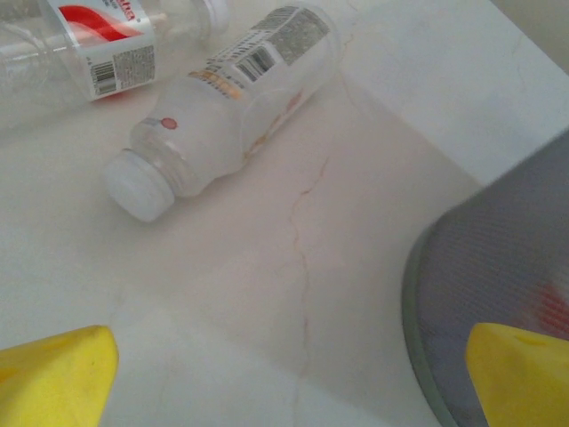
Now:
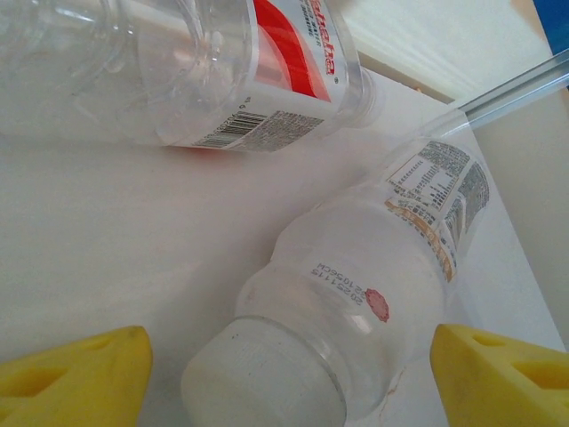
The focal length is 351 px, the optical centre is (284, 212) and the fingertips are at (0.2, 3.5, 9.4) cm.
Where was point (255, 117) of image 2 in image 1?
[105, 65]
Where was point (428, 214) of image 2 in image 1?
[216, 67]
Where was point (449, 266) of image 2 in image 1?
[233, 89]
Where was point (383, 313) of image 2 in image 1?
[172, 126]
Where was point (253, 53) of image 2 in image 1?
[71, 36]
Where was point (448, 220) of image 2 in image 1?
[239, 63]
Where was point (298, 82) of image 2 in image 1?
[109, 35]
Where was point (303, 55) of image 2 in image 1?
[104, 19]
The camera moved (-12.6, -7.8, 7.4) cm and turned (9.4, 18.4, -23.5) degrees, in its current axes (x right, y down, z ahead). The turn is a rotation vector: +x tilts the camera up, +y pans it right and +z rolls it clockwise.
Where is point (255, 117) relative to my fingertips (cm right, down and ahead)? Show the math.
In image 1: (105, 65)
Lens distortion: small
Corrected for the turn = (105, 65) rotated by (-9.4, -18.4, 23.5) degrees = (36, 15)
Parallax in x = 36 - 255 = -219 px
Pixels from centre = 36 - 284 = -248 px
Depth = (focal length · move right - pixels from centre · move ahead) / parallax = (351 · (-12.6) - (-248) · 7.4) / (-219) = (-4422.6 - (-1835.2)) / (-219) = -2587.4 / (-219) = 11.8 cm
Right of the camera = (x - centre x) · depth / focal length = (255 - 284) · 11.8 / 351 = -1.0 cm
Down from the camera = (y - centre y) · depth / focal length = (117 - 212) · 11.8 / 351 = -3.2 cm
From the fingertips = (right, down, depth) - fingertips = (-1.0, -3.2, 11.8) - (0.2, 3.5, 9.4) = (-1.2, -6.7, 2.4) cm
Between the fingers? no
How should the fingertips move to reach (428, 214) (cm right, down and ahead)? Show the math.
In image 1: (216, 67)
Lens distortion: small
Corrected for the turn = (216, 67) rotated by (-9.4, -18.4, 23.5) degrees = (156, 81)
Parallax in x = 156 - 428 = -272 px
Pixels from centre = 156 - 284 = -128 px
Depth = (focal length · move right - pixels from centre · move ahead) / parallax = (351 · (-12.6) - (-128) · 7.4) / (-272) = (-4422.6 - (-947.2)) / (-272) = -3475.4 / (-272) = 12.8 cm
Right of the camera = (x - centre x) · depth / focal length = (428 - 284) · 12.8 / 351 = 5.3 cm
Down from the camera = (y - centre y) · depth / focal length = (214 - 212) · 12.8 / 351 = 0.1 cm
From the fingertips = (right, down, depth) - fingertips = (5.3, 0.1, 12.8) - (0.2, 3.5, 9.4) = (5.1, -3.4, 3.4) cm
Between the fingers? no
